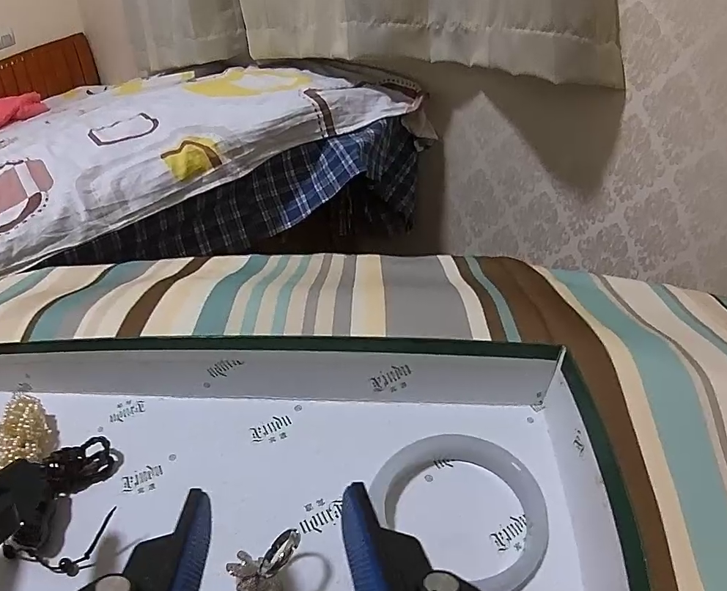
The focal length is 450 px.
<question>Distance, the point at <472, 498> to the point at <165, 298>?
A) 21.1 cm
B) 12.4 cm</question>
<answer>A)</answer>
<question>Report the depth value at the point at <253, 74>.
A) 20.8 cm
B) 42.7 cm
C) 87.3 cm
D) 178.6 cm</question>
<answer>C)</answer>
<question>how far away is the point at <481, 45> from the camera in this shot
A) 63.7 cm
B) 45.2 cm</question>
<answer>A)</answer>
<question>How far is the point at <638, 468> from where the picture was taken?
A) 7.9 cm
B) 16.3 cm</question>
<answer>B)</answer>
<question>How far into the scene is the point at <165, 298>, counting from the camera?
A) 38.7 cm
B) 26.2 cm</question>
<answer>B)</answer>
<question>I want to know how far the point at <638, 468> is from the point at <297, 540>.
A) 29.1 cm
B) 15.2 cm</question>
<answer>B)</answer>
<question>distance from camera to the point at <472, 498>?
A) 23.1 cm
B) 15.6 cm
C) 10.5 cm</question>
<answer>B)</answer>
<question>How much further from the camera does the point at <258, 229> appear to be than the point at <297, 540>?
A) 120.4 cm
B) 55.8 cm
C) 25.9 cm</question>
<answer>B)</answer>
